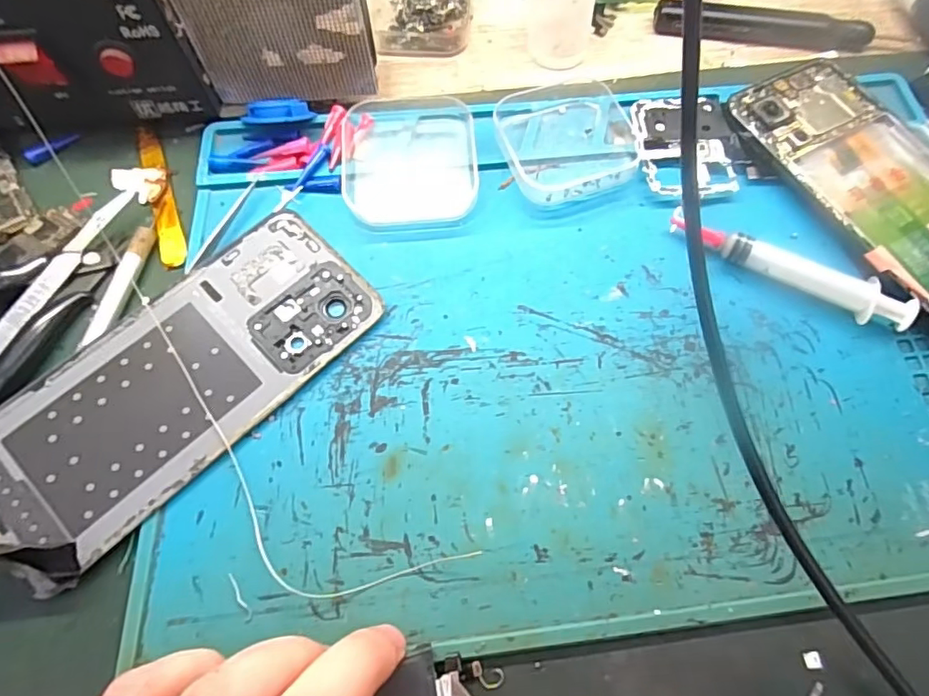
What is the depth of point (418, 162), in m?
0.261
